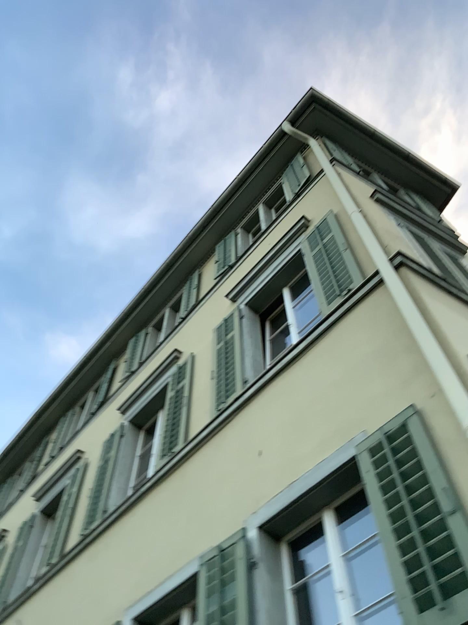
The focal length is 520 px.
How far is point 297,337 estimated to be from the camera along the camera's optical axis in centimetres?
473

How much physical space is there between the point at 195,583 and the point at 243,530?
0.79 m

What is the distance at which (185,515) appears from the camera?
447 cm

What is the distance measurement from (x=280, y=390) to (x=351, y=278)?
1.17 m

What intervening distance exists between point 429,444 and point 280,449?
1.39 meters

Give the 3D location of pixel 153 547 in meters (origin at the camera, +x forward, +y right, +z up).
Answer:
(4.42, -0.67, -2.03)

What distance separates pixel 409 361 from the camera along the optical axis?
3.39m

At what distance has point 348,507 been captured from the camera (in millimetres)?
3734

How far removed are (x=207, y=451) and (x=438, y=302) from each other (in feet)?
8.34

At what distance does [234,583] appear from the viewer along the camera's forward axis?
336cm

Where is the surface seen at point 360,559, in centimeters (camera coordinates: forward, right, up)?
(392, 96, -190)

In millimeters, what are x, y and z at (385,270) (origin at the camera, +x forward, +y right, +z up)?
(4094, 1196, 280)

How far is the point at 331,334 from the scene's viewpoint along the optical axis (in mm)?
4359

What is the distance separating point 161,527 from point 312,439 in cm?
172

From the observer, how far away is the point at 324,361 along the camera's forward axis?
420 cm

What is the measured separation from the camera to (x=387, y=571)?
2.58m

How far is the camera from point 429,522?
98.4 inches
